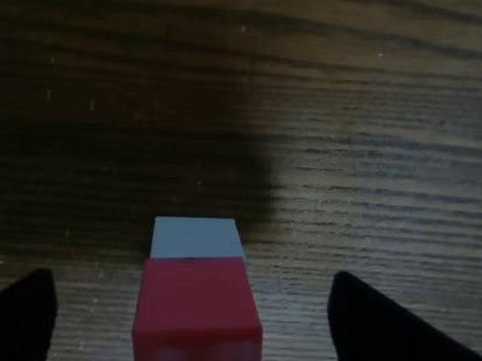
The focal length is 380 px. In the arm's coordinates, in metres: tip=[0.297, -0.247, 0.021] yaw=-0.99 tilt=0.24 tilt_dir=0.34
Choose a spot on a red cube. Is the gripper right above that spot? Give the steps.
Red cube: at (196, 328)
Going straight down, the gripper lands at: (188, 294)
Offset right in the picture: about 0.000 m
Offset up in the picture: about 0.006 m, ignoring height (the point only appears below the landing spot because of the viewpoint)
Picture right, in the arm's axes = (cos(yaw), sin(yaw)) = (cos(-0.99), sin(-0.99)) = (0.549, -0.836)
Picture up, in the arm's axes = (-sin(yaw), cos(yaw)) = (0.836, 0.549)
Move = offset right * picture right + offset up * picture up = 0.000 * (0.549, -0.836) + 0.006 * (0.836, 0.549) = (0.005, 0.003) m
Goal = tip + move = (0.297, -0.247) + (0.005, 0.003) = (0.302, -0.244) m
Length of the move = sqrt(0.005^2 + 0.003^2) = 0.006 m
Lined up (within 0.02 m)? 0.006 < 0.02, so yes
